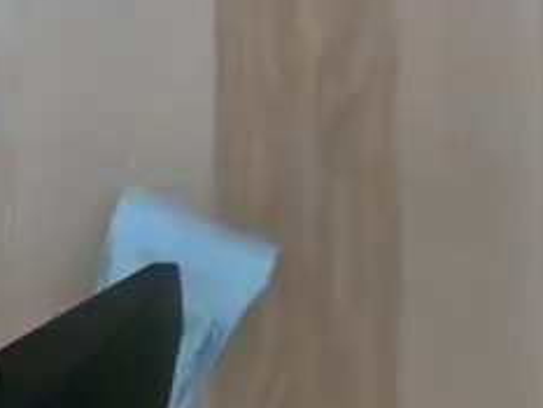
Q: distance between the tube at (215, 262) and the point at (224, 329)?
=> 16mm
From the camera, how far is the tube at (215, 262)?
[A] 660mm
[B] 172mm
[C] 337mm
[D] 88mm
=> B
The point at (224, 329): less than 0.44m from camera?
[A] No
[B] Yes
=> B
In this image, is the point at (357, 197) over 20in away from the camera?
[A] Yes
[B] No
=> B
